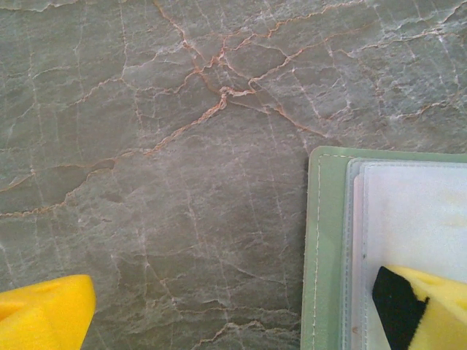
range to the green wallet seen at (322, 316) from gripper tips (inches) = 1.5
